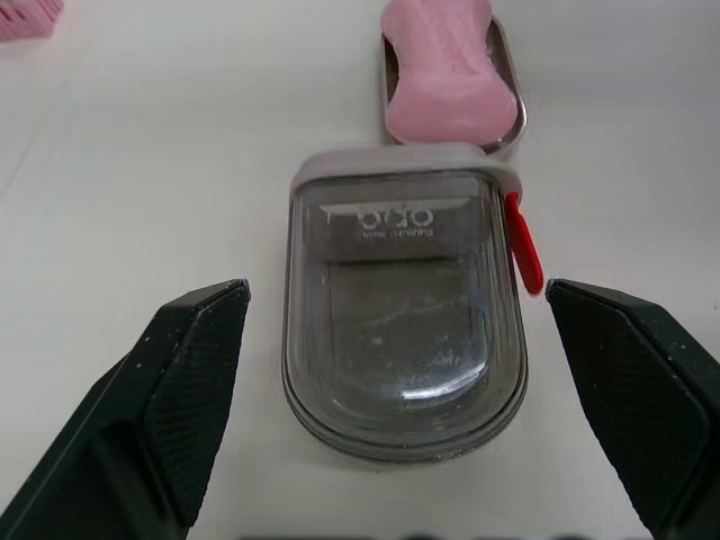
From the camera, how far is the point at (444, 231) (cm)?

12.6

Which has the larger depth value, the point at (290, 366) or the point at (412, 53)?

point at (412, 53)

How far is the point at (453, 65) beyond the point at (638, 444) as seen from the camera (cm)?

9.6

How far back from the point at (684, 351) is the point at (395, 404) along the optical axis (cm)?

4.4

